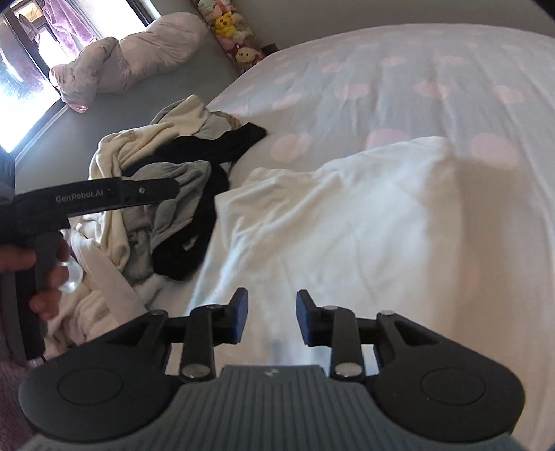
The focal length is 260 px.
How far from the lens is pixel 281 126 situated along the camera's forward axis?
1.482 feet

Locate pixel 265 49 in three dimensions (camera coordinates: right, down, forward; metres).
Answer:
(-0.062, -1.463, 1.712)

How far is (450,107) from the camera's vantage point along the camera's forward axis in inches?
11.30

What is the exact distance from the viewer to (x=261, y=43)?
1672 millimetres

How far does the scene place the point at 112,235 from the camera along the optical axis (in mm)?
319

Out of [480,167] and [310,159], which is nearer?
[480,167]

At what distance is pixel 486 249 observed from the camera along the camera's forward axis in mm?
172

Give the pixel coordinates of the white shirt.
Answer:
(347, 222)

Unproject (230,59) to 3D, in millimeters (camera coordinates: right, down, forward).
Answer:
(-340, -1365, 1701)

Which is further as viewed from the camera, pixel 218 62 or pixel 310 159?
pixel 218 62

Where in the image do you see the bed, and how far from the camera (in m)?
(399, 76), 0.396 m

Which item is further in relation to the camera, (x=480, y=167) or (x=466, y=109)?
(x=466, y=109)

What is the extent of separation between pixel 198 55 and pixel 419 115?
5.776ft

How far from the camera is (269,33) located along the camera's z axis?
1557mm

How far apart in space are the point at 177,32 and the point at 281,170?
61.66 inches

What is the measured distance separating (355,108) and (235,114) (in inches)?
13.39

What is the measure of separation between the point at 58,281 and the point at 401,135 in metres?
0.395

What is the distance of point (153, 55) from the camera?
1.127 metres

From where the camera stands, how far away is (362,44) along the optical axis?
1.999ft
